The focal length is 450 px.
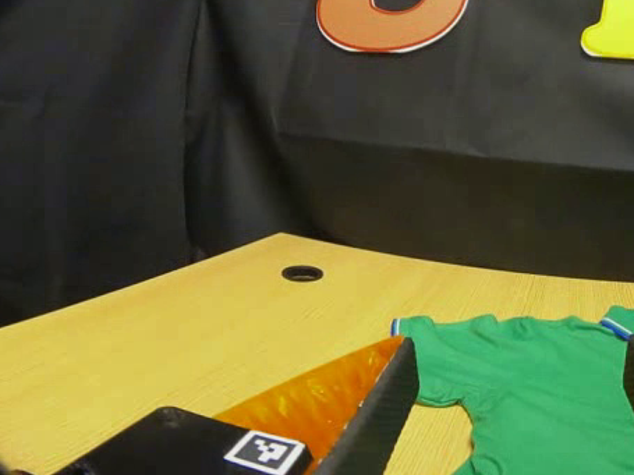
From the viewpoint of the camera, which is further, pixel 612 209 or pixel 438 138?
pixel 438 138

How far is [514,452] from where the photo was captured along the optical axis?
0.232 m

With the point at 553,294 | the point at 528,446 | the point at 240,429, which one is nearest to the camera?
the point at 240,429

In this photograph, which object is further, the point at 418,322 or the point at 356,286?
the point at 356,286

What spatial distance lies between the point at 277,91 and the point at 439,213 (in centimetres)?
34.9

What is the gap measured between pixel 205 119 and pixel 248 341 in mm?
518

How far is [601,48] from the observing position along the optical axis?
42.1cm

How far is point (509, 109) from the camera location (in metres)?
0.510

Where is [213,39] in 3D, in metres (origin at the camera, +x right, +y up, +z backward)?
(-0.222, 0.374, -0.735)

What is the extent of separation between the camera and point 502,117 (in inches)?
20.38

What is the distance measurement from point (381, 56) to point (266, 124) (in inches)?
9.13

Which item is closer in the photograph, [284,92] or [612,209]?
[612,209]

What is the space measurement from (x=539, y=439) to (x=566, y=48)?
51.2 centimetres

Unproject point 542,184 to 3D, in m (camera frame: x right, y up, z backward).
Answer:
(0.284, 0.074, -0.508)

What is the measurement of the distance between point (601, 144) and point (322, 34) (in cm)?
47.4

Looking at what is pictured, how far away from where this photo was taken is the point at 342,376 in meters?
0.130

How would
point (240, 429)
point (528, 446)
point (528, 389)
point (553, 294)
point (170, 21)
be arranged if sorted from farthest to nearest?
1. point (170, 21)
2. point (553, 294)
3. point (528, 389)
4. point (528, 446)
5. point (240, 429)

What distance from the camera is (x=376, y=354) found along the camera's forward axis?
5.65 inches

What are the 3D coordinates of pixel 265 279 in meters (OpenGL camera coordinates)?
(-0.068, -0.059, -0.563)

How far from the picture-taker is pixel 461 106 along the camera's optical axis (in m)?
0.547

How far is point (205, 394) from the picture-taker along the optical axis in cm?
32.0

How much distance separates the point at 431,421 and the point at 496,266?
0.373 metres

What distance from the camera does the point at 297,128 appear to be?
701 mm
